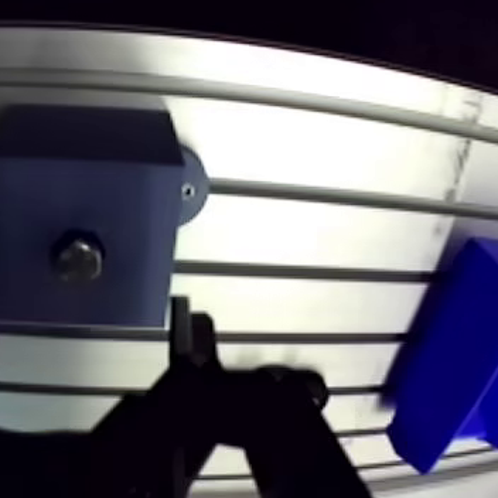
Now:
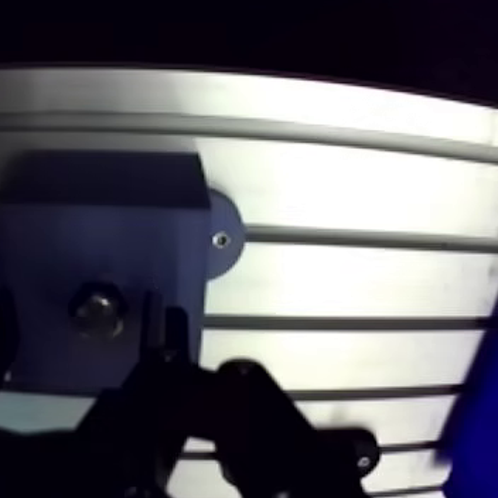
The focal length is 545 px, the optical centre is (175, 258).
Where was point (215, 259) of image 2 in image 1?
[183, 210]
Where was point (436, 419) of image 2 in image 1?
[381, 365]
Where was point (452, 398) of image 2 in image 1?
[396, 346]
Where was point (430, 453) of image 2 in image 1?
[376, 397]
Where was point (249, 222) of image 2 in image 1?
[214, 176]
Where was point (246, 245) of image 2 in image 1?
[210, 196]
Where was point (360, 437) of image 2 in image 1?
[311, 381]
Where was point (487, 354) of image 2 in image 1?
[429, 306]
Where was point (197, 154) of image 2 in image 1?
[168, 112]
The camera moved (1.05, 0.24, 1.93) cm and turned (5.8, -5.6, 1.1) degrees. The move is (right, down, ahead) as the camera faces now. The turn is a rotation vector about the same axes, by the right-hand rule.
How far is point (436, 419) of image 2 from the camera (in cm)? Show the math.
Same point in image 1: (381, 365)
Lens distortion: too large to triangulate
Estimated depth ≈ 31.5 cm
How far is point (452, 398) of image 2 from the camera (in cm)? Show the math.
Same point in image 1: (396, 346)
Lens distortion: too large to triangulate
Estimated depth ≈ 30.8 cm
